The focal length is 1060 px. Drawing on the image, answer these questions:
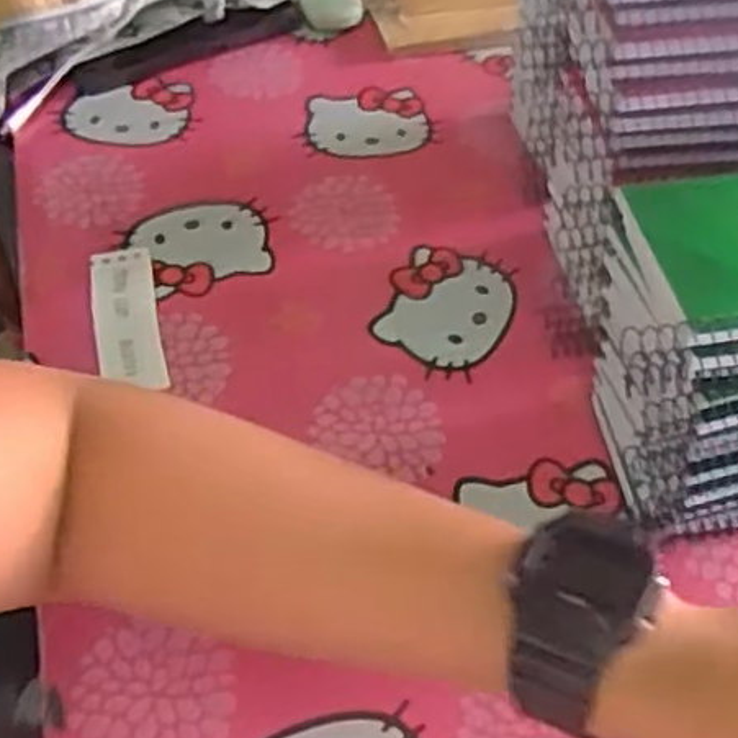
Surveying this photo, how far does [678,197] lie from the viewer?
1.324ft

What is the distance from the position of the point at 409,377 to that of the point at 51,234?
8.98 inches

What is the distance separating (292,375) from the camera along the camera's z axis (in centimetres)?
53.4

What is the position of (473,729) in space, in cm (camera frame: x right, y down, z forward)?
(4.0, 13.7, 41.2)

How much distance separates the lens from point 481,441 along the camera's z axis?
0.506 m

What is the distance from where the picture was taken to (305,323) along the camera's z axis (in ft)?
1.824

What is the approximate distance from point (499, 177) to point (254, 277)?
0.535 feet

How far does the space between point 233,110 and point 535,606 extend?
466 millimetres

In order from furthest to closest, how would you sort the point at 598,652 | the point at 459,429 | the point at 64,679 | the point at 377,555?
the point at 459,429 > the point at 64,679 > the point at 377,555 > the point at 598,652

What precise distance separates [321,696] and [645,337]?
188 mm

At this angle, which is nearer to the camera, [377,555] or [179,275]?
[377,555]

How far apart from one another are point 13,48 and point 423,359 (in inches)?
13.20

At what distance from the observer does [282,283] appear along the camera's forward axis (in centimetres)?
57.7

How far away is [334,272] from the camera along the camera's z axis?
1.913 ft

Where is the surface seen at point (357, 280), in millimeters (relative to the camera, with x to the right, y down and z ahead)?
(-6, -48, 577)

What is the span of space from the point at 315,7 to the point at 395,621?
1.746 ft

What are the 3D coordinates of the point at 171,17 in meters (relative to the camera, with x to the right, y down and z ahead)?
(-0.135, -0.241, 0.723)

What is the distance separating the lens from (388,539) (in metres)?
0.325

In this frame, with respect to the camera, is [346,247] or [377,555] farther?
[346,247]

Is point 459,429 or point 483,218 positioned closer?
point 459,429

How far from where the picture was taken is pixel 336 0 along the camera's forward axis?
0.736 meters

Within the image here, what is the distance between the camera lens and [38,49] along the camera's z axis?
0.664 metres

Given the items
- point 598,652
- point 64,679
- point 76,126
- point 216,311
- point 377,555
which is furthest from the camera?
point 76,126
